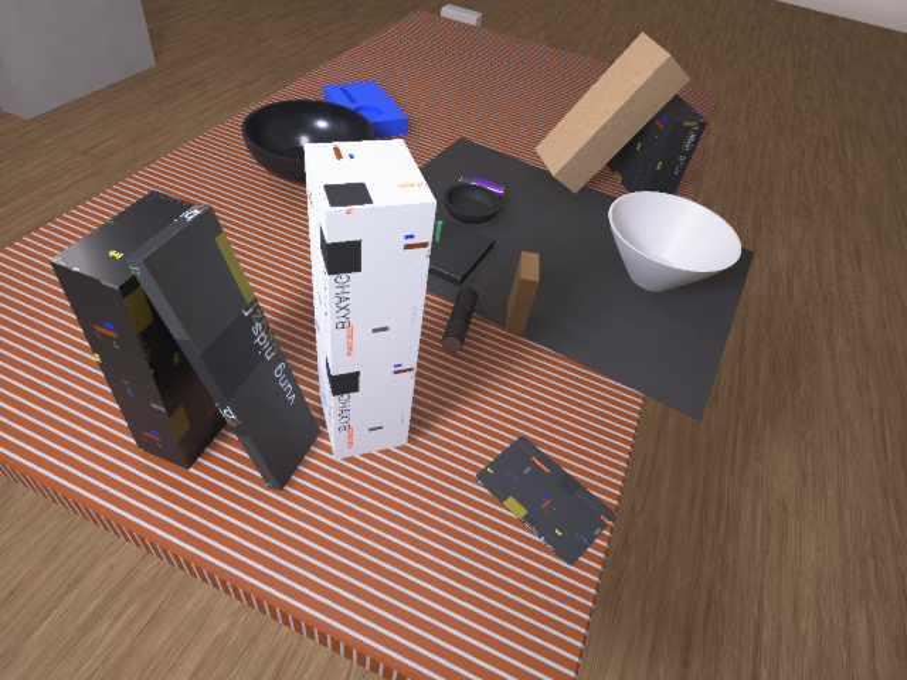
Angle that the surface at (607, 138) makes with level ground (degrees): 90 deg
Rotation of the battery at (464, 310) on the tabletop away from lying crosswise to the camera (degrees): 77 deg
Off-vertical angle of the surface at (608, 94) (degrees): 34 deg
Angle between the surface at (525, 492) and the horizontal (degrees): 0 deg
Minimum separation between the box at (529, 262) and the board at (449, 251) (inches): 2in
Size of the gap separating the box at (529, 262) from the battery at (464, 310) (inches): 1in
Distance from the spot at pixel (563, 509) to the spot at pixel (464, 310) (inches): 7in
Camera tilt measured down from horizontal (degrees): 46 deg
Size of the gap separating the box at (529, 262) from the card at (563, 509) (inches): 4in
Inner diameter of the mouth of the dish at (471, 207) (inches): 2in
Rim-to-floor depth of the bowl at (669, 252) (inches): 2in
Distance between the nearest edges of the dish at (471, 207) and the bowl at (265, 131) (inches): 4in
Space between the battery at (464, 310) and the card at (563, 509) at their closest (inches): 4in
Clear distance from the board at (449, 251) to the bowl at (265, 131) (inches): 4in
